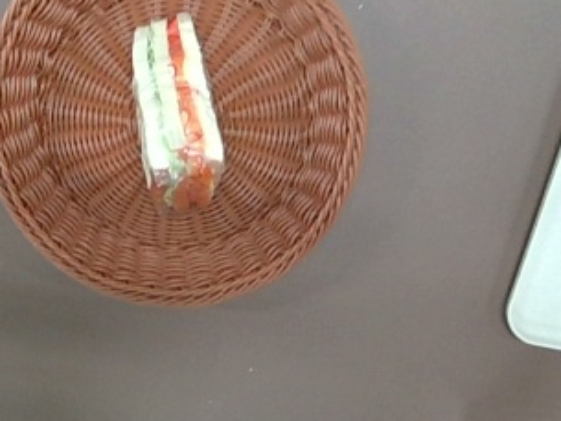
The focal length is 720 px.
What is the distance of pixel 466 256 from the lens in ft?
2.112

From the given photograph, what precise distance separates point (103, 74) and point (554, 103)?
1.214ft

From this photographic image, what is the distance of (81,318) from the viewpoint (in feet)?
2.046

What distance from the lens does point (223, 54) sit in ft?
1.870

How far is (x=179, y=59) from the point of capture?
1.697ft

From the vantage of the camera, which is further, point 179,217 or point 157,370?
point 157,370

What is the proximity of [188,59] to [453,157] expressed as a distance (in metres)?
0.243

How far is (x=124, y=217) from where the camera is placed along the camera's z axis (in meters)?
0.591

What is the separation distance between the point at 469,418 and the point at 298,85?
0.352 meters

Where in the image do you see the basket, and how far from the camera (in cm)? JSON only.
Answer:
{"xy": [45, 109], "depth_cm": 56.5}

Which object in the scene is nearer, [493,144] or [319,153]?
[319,153]

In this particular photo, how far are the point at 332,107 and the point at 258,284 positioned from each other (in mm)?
150

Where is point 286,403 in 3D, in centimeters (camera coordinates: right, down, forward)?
(0.4, 18.0, 66.4)

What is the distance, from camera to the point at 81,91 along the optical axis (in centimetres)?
56.7

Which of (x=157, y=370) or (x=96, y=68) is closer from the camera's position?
(x=96, y=68)

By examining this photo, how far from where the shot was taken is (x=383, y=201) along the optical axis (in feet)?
2.047

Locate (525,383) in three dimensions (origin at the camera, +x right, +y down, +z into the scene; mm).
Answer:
(222, 159, 680)

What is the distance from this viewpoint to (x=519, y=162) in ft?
2.058
